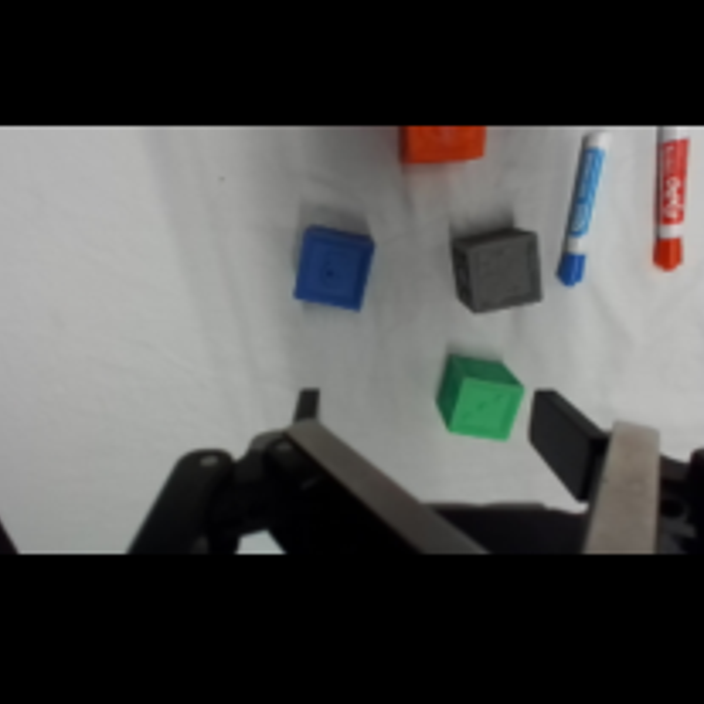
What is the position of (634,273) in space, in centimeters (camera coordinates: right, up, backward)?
(25.5, 7.1, -37.5)

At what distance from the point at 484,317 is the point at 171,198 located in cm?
29.8

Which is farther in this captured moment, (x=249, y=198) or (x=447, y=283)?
(x=447, y=283)

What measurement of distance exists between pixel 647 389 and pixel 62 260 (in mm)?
569

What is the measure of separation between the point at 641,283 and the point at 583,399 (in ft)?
0.40

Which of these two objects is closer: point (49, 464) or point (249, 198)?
point (249, 198)

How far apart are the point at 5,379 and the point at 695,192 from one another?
65.8cm

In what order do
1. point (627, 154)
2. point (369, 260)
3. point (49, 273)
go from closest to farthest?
point (369, 260) < point (627, 154) < point (49, 273)

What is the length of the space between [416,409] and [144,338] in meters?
0.28

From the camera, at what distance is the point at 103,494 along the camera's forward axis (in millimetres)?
452

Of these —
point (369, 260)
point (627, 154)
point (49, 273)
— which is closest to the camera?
point (369, 260)

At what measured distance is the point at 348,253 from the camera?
0.32m

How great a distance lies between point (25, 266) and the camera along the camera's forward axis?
365 mm

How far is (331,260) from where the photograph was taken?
319mm

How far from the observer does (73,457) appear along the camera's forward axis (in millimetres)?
435

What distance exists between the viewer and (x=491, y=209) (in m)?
0.35

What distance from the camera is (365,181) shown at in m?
0.34

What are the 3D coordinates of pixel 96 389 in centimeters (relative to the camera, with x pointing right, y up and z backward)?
(-25.5, -3.7, -40.8)

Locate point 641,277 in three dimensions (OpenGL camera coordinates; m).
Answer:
(0.262, 0.068, -0.376)

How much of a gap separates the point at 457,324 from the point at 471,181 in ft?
0.41

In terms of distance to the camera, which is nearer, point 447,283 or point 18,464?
point 447,283

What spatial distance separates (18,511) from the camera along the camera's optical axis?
45.8 cm

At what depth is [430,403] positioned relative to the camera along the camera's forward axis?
1.368 ft
